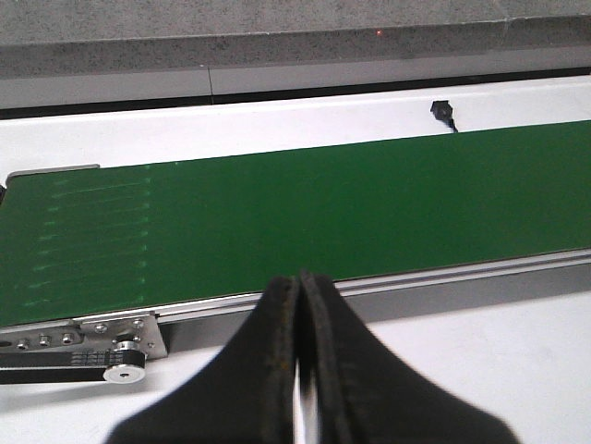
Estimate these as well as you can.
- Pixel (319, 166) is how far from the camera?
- Looks like 41.1 cm.
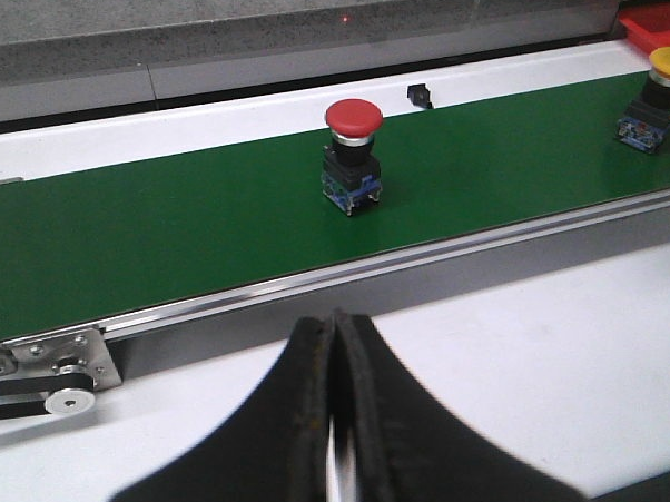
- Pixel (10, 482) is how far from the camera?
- Looks like 33.5 cm.
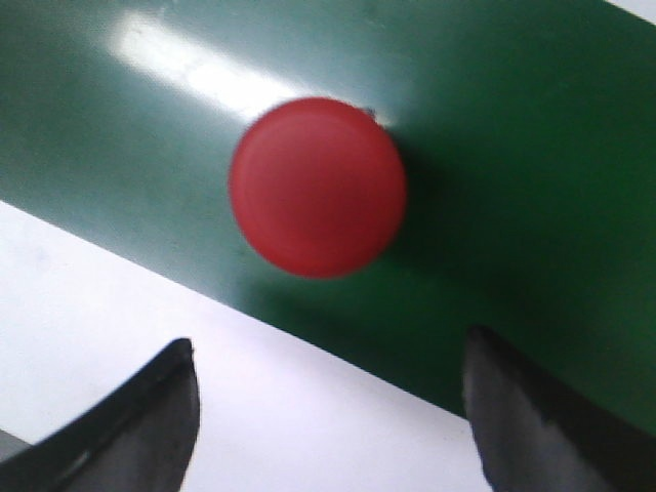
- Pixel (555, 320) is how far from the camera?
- Looks like 18.3 cm.
